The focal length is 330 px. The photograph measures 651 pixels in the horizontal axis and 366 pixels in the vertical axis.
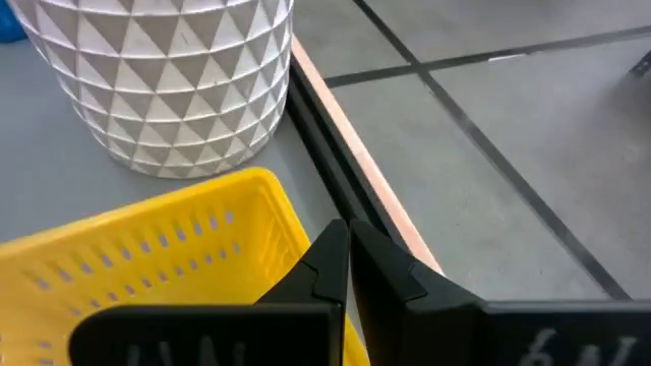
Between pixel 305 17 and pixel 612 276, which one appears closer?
pixel 612 276

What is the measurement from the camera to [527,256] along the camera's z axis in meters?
1.067

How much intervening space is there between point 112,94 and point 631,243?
1.580 m

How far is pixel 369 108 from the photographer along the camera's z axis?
1357mm

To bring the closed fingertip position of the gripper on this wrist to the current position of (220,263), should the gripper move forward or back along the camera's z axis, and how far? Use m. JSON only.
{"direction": "forward", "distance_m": 0.053}

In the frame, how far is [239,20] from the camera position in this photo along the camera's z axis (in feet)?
0.447

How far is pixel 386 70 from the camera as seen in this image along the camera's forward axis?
59.95 inches

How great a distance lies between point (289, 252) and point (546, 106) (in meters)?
1.811

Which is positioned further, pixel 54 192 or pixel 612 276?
pixel 612 276

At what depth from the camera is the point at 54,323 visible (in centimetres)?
13.2

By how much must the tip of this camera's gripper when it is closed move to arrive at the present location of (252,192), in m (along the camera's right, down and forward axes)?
(-0.040, -0.014, 0.034)

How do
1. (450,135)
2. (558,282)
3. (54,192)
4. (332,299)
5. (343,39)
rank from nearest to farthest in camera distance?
(332,299), (54,192), (558,282), (450,135), (343,39)

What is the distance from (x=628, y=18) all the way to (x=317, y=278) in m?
3.188

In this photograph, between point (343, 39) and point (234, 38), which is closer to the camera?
point (234, 38)

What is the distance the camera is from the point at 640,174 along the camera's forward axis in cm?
136.3

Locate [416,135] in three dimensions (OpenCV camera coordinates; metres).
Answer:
(0.369, -0.179, 1.305)

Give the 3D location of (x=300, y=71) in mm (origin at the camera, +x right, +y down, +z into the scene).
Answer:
(-18, -88, 267)

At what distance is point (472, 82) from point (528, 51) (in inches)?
22.95

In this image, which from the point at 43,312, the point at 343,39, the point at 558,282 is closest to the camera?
the point at 43,312

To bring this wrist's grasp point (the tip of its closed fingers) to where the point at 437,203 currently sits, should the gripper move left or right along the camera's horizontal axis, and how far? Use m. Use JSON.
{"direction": "right", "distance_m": 0.383}

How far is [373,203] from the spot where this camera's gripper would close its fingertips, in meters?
0.100

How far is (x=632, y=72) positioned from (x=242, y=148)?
2.470 metres

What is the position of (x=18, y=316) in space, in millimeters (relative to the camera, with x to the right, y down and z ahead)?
(-110, 49, 120)

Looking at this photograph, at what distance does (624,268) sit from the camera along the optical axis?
1.098m

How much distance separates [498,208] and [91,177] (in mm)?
1229

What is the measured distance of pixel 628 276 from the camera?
42.60 inches

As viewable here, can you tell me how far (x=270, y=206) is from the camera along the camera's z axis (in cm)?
14.2
